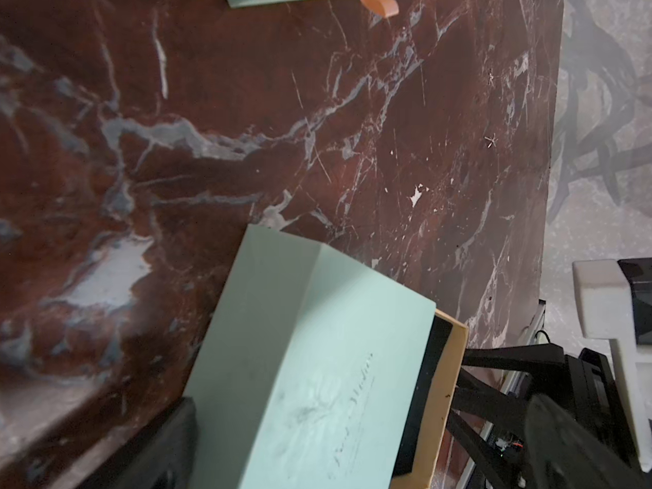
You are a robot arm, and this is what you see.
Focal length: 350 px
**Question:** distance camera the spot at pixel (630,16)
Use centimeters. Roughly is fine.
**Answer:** About 41 centimeters from the camera.

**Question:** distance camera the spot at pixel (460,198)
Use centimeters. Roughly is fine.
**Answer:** About 26 centimeters from the camera.

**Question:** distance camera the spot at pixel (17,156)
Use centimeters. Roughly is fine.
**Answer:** About 8 centimeters from the camera.

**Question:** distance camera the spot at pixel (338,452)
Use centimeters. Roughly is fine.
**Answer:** About 12 centimeters from the camera.

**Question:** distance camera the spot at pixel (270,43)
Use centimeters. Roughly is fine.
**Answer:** About 12 centimeters from the camera.

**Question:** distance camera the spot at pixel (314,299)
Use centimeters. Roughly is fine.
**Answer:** About 10 centimeters from the camera.

